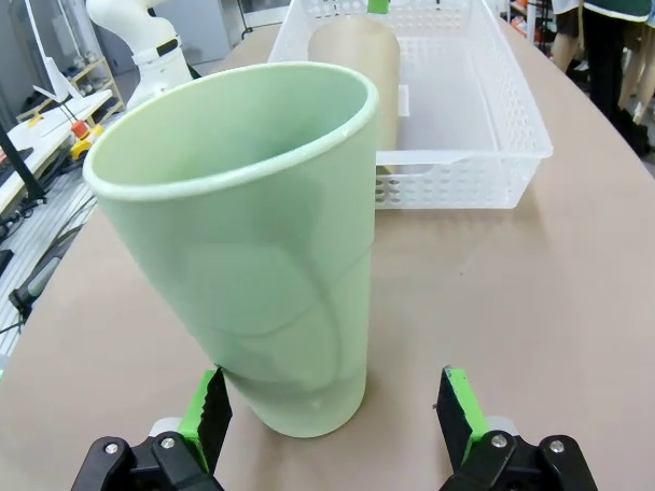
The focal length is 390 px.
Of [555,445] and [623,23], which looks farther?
[623,23]

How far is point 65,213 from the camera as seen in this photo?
67.9 cm

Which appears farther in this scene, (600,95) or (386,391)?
(600,95)

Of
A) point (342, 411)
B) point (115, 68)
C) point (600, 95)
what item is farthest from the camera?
point (115, 68)

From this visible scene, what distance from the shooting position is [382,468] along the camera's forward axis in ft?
0.563

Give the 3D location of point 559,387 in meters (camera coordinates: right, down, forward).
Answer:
(0.130, 0.078, 0.182)

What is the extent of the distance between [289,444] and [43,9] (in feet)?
11.972

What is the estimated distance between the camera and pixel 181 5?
304.5cm

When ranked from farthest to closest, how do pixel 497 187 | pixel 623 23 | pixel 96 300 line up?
1. pixel 623 23
2. pixel 96 300
3. pixel 497 187

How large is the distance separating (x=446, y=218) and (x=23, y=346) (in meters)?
0.376

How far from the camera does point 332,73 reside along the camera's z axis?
0.355 ft

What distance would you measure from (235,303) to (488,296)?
0.186 meters

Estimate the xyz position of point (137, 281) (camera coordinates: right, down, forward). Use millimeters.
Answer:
(-155, 28, 293)

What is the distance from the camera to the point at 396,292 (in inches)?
9.76

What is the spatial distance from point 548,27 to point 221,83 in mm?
2894

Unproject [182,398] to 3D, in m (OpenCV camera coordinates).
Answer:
(-0.089, 0.093, 0.215)

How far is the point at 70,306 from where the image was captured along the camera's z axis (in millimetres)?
287

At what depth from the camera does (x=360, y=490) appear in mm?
165

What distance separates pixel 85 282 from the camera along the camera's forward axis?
12.02 inches

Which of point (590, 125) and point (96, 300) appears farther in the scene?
point (590, 125)

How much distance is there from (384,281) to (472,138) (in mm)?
191

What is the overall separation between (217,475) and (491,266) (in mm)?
215

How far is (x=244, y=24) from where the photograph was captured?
11.907ft
